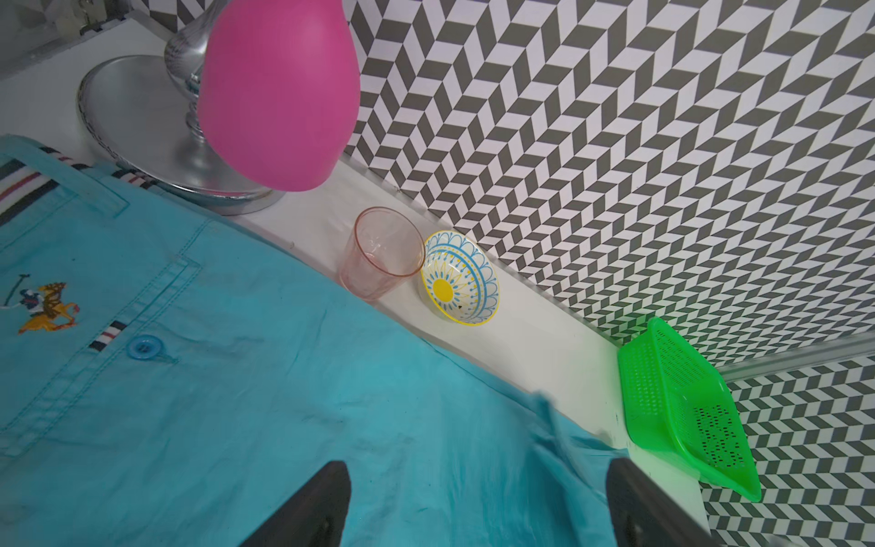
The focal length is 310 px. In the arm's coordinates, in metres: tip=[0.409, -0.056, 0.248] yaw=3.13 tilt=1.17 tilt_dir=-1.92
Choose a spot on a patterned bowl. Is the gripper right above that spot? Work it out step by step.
Patterned bowl: at (460, 281)
Going straight down, the gripper lands at: (276, 485)
Error right in the picture: about 0.176 m
Error up in the picture: about 0.247 m
Picture right, in the arm's axes = (cos(yaw), sin(yaw)) = (cos(3.13), sin(3.13)) = (-1.000, 0.012)
Picture up, in the arm's axes = (-sin(yaw), cos(yaw)) = (-0.012, -1.000)
Move = error right * picture right + error up * picture up = 0.176 * (-1.000, 0.012) + 0.247 * (-0.012, -1.000) = (-0.179, -0.245) m
New position = tip + move = (0.409, -0.056) + (-0.179, -0.245) = (0.230, -0.301) m
Distance to move = sqrt((-0.179)^2 + (-0.245)^2) = 0.303 m
Lined up (within 0.02 m)? 0.303 >= 0.02, so no
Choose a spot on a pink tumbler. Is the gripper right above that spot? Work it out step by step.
Pink tumbler: at (278, 103)
Going straight down, the gripper lands at: (276, 485)
Error right in the picture: about -0.089 m
Error up in the picture: about 0.168 m
Picture right, in the arm's axes = (cos(yaw), sin(yaw)) = (cos(3.13), sin(3.13)) = (-1.000, 0.012)
Picture up, in the arm's axes = (-sin(yaw), cos(yaw)) = (-0.012, -1.000)
Move = error right * picture right + error up * picture up = -0.089 * (-1.000, 0.012) + 0.168 * (-0.012, -1.000) = (0.087, -0.169) m
New position = tip + move = (0.409, -0.056) + (0.087, -0.169) = (0.496, -0.225) m
Distance to move = sqrt(0.087^2 + (-0.169)^2) = 0.190 m
Lined up (within 0.02 m)? 0.190 >= 0.02, so no
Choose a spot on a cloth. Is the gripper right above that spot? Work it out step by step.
Cloth: at (159, 451)
Going straight down, the gripper lands at: (276, 485)
Error right in the picture: about -0.082 m
Error up in the picture: about 0.018 m
Picture right, in the arm's axes = (cos(yaw), sin(yaw)) = (cos(3.13), sin(3.13)) = (-1.000, 0.012)
Picture up, in the arm's axes = (-sin(yaw), cos(yaw)) = (-0.012, -1.000)
Move = error right * picture right + error up * picture up = -0.082 * (-1.000, 0.012) + 0.018 * (-0.012, -1.000) = (0.082, -0.019) m
New position = tip + move = (0.409, -0.056) + (0.082, -0.019) = (0.491, -0.075) m
Distance to move = sqrt(0.082^2 + (-0.019)^2) = 0.084 m
Lined up (within 0.02 m)? 0.084 >= 0.02, so no
